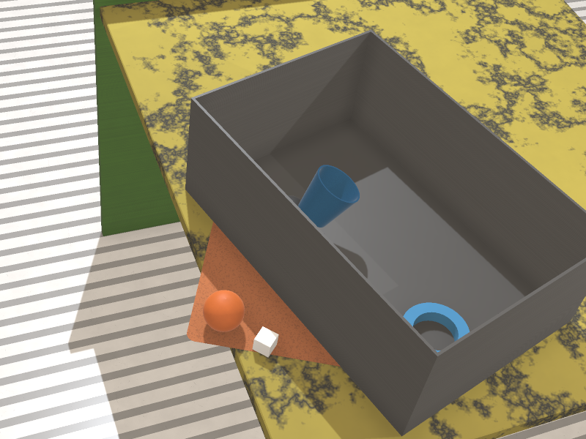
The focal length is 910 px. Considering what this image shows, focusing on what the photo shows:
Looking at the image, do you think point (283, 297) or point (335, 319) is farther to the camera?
point (283, 297)

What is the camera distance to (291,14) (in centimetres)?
207.7

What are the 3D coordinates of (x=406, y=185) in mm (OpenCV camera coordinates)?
(218, -65, 1750)

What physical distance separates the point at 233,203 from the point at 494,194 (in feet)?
1.504

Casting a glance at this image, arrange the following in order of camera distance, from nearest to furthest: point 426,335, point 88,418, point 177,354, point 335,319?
point 335,319 < point 426,335 < point 88,418 < point 177,354

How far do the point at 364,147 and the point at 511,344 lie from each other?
0.542m

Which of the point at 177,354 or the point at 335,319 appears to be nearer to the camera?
the point at 335,319

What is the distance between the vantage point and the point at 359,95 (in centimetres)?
180.5

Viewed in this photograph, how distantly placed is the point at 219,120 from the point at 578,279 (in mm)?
653

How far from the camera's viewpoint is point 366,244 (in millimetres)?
1637

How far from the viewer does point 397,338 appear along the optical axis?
1290 millimetres

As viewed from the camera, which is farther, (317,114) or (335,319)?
(317,114)

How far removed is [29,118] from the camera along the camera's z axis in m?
2.847

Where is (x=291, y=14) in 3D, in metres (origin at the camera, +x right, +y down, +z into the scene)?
(-0.002, -0.467, 2.078)

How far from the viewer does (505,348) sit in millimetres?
1426

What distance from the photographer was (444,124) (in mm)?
1635

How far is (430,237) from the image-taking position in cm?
166.8

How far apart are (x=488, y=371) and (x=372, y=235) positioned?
0.336 m

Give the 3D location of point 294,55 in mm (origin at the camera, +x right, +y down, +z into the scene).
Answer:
(2, -356, 1978)

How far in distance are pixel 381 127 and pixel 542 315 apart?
0.532m

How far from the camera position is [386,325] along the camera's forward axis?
1300 mm

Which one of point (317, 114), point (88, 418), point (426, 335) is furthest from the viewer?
point (88, 418)

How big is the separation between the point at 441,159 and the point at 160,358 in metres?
1.002
